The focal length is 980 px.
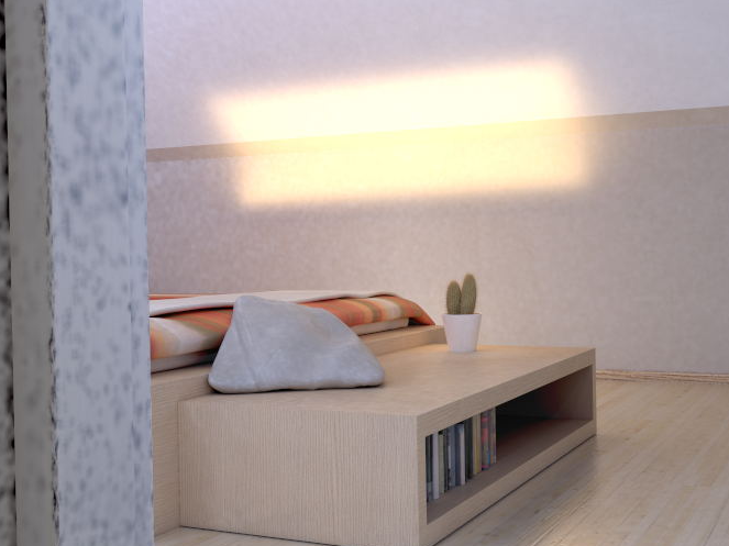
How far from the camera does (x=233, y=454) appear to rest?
2.34m

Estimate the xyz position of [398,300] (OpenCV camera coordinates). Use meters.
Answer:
(0.13, 0.11, 3.78)

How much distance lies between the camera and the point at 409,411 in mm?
2165

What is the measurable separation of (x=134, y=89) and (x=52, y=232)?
0.45 ft

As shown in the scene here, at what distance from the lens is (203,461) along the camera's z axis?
2376 mm

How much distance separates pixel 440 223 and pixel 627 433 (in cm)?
205

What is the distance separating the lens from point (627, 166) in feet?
15.5

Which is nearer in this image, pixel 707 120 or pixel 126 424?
pixel 126 424

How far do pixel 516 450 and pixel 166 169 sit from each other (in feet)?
12.3

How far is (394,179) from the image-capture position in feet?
17.5

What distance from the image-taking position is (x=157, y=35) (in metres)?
5.34

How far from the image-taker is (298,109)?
17.6ft

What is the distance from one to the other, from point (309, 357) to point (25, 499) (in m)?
1.94

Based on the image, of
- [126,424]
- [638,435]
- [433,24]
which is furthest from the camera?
[433,24]

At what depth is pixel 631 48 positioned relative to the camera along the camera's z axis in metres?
4.39

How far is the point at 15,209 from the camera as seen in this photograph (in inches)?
24.8

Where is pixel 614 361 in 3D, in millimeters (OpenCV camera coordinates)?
(1241, 443, 4787)

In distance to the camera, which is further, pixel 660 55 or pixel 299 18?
pixel 299 18

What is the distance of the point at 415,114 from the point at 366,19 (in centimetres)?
59

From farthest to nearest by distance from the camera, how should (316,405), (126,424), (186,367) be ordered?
(186,367) → (316,405) → (126,424)

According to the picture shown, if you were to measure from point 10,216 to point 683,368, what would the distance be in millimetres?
4395

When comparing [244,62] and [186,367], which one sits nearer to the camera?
[186,367]

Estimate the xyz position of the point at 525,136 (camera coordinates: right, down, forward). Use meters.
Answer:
(0.83, -0.70, 4.97)
